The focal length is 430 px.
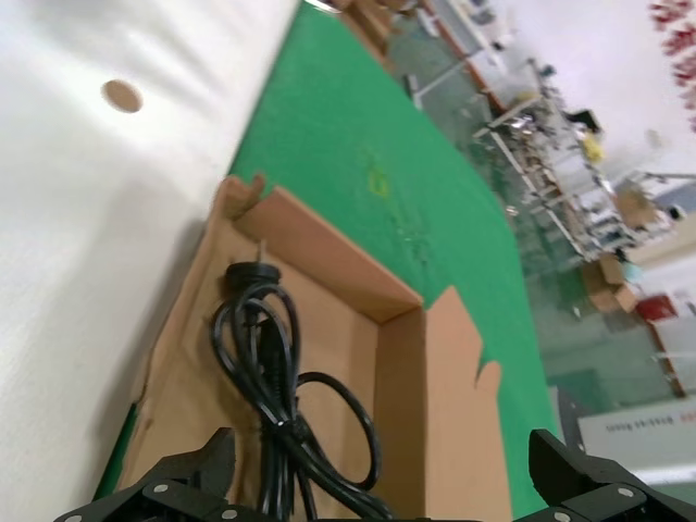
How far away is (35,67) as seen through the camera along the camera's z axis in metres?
0.265

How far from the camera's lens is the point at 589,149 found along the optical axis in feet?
13.507

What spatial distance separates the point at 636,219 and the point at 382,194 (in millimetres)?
5185

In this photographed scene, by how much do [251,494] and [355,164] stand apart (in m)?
0.366

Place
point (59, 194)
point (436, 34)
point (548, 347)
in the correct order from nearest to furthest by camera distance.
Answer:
1. point (59, 194)
2. point (548, 347)
3. point (436, 34)

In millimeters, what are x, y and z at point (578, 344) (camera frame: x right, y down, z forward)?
(2004, 710, 3727)

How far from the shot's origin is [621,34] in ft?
13.338

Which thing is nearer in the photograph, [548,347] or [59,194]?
[59,194]

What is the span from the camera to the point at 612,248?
16.614 ft

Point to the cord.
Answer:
[262,360]

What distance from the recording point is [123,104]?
0.302 m

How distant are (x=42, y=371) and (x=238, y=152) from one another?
23.0cm

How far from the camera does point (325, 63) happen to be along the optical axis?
0.558 metres

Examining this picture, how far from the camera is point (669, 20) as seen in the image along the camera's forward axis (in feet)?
12.926

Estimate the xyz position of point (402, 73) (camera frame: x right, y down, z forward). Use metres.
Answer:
(0.432, -1.566, 3.493)

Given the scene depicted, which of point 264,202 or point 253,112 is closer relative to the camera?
point 264,202

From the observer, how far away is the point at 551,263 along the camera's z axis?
4.249 meters

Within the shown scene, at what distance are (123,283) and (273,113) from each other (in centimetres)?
24.6
